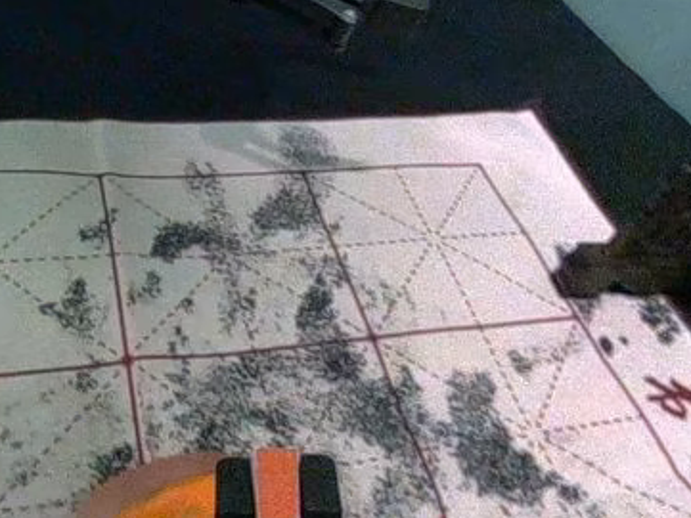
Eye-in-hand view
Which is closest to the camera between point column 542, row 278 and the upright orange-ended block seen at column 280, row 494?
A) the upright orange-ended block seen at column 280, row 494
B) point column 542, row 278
A)
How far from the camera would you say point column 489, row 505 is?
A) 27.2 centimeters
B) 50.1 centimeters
A)
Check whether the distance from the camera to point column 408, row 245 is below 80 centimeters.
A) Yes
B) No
A)
